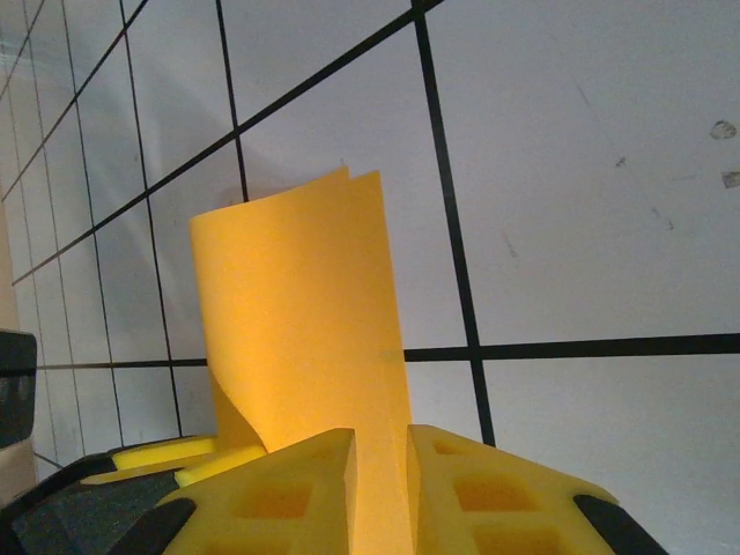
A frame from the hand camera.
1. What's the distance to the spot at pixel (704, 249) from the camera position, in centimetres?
9.1
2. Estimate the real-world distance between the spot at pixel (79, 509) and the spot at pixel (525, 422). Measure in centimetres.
13.8
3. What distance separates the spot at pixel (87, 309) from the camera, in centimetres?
36.0
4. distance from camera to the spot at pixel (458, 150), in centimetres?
12.7
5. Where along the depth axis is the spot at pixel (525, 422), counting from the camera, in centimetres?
12.0
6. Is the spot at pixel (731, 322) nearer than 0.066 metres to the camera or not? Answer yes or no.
No.
